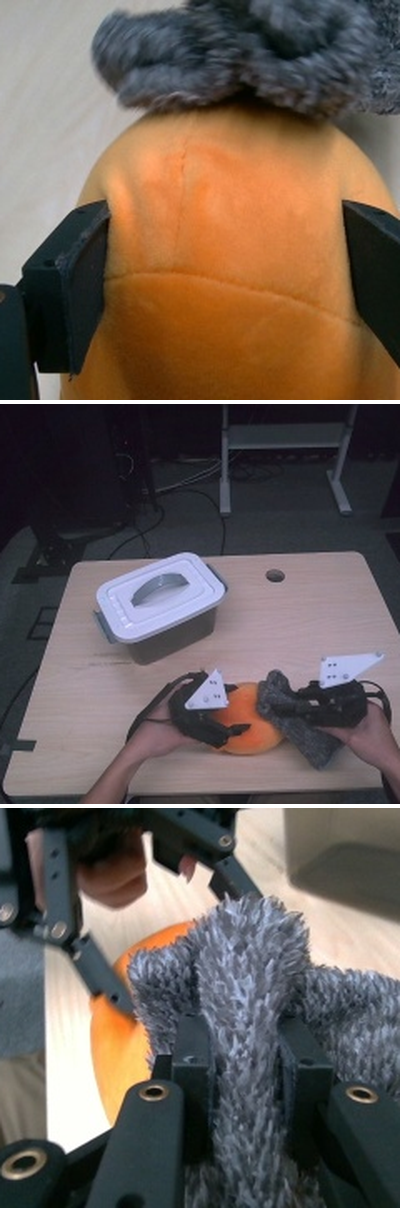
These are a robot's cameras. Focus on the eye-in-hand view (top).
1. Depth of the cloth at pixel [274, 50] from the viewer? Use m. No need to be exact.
About 0.09 m
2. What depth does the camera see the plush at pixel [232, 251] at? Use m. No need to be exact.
About 0.08 m
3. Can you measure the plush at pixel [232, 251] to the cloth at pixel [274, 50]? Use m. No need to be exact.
About 0.05 m
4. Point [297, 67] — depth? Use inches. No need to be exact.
About 3 in
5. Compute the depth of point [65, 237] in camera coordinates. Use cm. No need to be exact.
About 8 cm
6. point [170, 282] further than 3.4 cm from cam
Yes
